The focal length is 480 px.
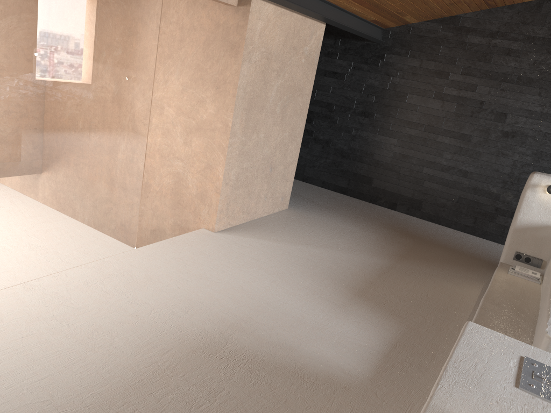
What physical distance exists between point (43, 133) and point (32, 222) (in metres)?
0.57

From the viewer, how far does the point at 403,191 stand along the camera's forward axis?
646cm

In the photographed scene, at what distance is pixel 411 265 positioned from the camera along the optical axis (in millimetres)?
4668

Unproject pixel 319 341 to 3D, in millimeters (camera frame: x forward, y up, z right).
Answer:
(3068, -873, 285)

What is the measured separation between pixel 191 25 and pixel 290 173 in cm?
198

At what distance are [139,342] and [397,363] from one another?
1.58 m

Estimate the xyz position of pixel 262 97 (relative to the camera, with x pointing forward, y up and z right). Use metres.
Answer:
(4.52, 1.03, -0.12)

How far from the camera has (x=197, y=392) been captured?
2403 mm

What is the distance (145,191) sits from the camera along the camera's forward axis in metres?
4.91

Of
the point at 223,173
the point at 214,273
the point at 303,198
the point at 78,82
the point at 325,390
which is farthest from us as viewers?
the point at 303,198

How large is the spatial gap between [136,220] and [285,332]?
1.52 m

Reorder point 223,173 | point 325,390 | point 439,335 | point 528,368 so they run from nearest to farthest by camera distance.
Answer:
point 528,368 → point 325,390 → point 439,335 → point 223,173

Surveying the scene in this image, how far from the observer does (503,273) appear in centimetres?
431

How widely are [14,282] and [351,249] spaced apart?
300 centimetres

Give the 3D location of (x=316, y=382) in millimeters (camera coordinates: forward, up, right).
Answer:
(2662, -986, 230)

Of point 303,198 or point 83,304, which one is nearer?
point 83,304

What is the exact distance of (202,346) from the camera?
2.78 meters

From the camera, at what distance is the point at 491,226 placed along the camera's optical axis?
5.99 m

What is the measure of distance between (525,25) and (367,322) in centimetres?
417

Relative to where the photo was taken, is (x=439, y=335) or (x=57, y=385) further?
(x=439, y=335)

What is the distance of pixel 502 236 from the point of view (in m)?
5.95

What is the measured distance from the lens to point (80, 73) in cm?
295

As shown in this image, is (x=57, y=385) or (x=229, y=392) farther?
(x=229, y=392)
